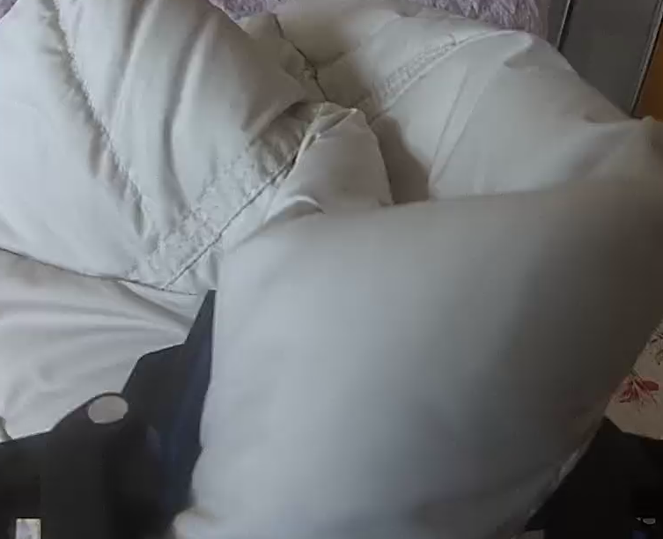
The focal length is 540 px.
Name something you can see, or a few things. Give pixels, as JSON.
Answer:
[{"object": "big white padded jacket", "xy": [129, 130]}]

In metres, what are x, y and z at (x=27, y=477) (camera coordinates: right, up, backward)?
(-0.048, -0.036, -0.073)

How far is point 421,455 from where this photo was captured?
6.1 cm

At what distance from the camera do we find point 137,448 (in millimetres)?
76

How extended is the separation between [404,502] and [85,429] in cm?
4.9

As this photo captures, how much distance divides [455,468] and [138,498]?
4.5 centimetres

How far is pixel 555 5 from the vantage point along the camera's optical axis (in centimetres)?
115.0

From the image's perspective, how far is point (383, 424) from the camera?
0.06 m

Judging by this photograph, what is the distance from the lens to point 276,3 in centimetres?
48.0

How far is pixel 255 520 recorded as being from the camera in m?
0.07

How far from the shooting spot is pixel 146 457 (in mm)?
76

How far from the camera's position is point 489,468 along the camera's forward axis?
2.48 inches

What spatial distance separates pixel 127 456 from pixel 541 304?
0.203 feet

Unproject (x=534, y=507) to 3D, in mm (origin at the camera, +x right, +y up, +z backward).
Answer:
(28, -35, -69)
